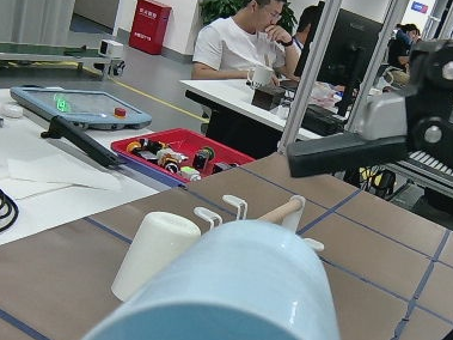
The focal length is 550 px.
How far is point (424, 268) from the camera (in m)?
1.069
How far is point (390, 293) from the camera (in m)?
0.925
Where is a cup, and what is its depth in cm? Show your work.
Location: (165, 236)
Opposite edges: (117, 273), (183, 217)
Apparent span = sqrt((183 - 117)**2 + (273 - 217)**2) = 87 px
True span ~ 8.4 cm
Depth = focal length * true span / apparent span = 550 * 8.4 / 87 = 53.1 cm
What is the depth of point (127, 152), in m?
1.229
